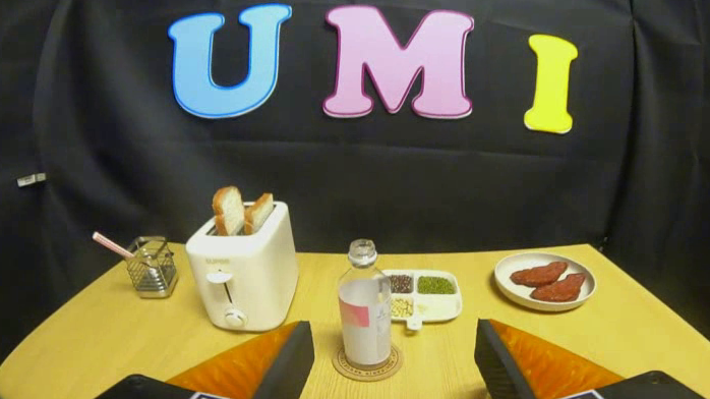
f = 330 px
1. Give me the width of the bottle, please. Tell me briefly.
The breadth of the bottle is about 54 mm.
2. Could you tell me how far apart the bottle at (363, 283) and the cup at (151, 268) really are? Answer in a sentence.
The direct distance between the bottle at (363, 283) and the cup at (151, 268) works out to 414 mm.
